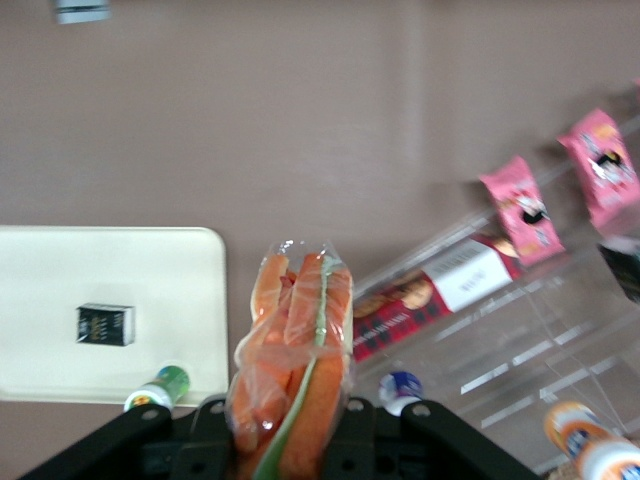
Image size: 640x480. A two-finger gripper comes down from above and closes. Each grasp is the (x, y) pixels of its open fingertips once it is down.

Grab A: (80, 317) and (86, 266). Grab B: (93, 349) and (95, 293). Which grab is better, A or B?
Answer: B

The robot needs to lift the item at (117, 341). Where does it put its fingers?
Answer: [[108, 297], [108, 347]]

